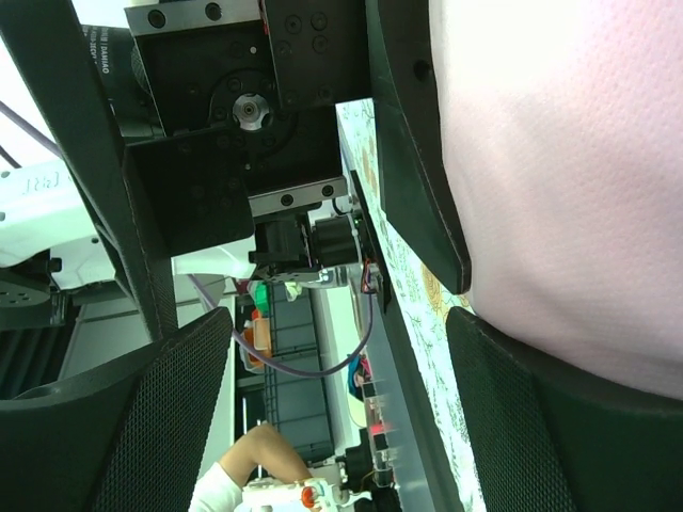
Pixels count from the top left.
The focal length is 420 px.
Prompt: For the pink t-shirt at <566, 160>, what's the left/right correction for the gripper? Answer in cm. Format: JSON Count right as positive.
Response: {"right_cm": 4.2}

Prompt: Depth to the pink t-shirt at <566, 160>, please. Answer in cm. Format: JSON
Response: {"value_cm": 7.5}

